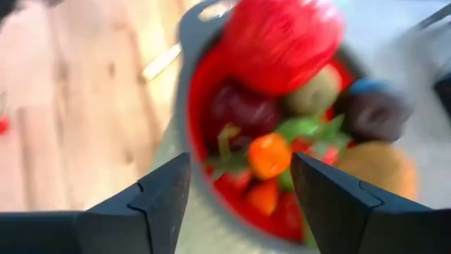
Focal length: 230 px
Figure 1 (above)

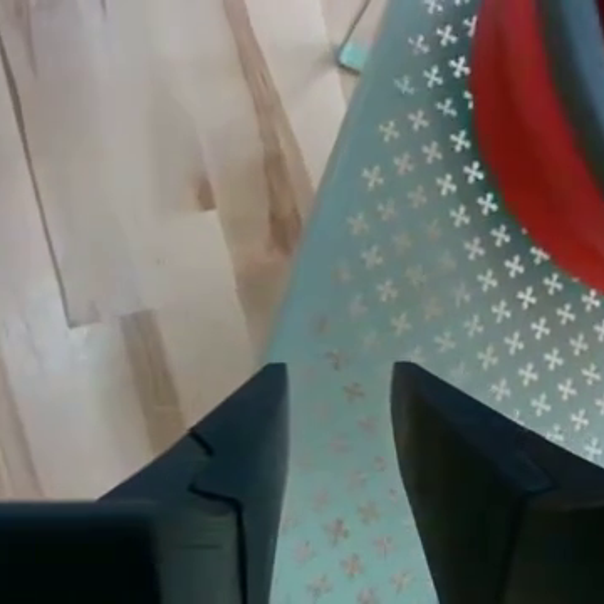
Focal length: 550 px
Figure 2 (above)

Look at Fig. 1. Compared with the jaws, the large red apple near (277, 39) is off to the right.
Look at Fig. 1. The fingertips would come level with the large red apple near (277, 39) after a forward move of 1.9 in.
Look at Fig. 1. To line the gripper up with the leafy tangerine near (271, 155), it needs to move 1.0 in to the right.
